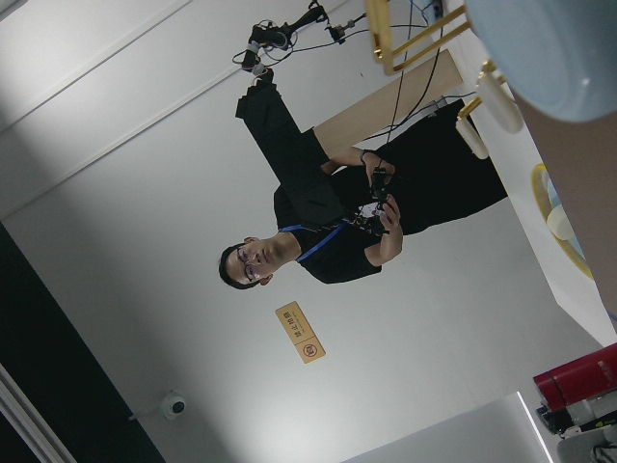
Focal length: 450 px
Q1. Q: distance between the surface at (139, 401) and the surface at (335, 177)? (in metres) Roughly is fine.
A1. 2.19 metres.

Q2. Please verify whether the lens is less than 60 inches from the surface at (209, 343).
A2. No.

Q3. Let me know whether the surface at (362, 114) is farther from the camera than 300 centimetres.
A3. No.

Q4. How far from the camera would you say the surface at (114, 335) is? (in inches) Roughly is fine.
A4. 113 inches.

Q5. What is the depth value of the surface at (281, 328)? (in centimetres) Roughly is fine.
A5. 275 centimetres.

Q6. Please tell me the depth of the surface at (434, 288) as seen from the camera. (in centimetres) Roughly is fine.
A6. 262 centimetres.

